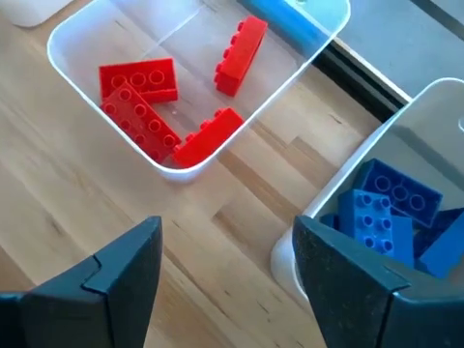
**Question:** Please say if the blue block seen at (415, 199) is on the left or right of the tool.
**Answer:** right

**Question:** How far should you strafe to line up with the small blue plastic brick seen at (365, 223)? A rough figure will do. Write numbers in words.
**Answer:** eleven centimetres right

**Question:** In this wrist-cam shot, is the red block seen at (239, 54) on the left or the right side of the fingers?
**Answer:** right

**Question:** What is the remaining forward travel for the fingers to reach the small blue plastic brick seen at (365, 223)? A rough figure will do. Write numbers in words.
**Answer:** eleven centimetres

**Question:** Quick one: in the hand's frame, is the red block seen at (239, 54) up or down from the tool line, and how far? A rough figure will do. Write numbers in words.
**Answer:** six centimetres up

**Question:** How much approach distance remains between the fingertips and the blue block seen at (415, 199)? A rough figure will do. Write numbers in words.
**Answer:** fourteen centimetres

